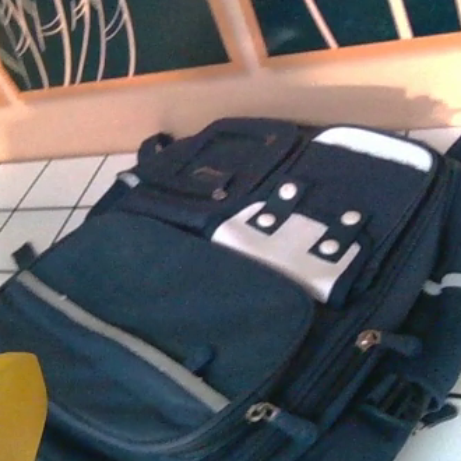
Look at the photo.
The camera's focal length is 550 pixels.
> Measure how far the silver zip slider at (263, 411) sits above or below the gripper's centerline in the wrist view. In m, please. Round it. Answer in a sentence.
Nudge it 0.19m down.
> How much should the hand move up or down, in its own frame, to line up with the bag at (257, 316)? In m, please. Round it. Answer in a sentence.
It's 0.17m down in the gripper's frame.
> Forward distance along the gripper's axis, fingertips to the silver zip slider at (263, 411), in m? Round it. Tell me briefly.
Roughly 0.16m.
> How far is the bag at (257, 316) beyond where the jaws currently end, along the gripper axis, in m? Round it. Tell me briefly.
0.22m in the pointing direction.
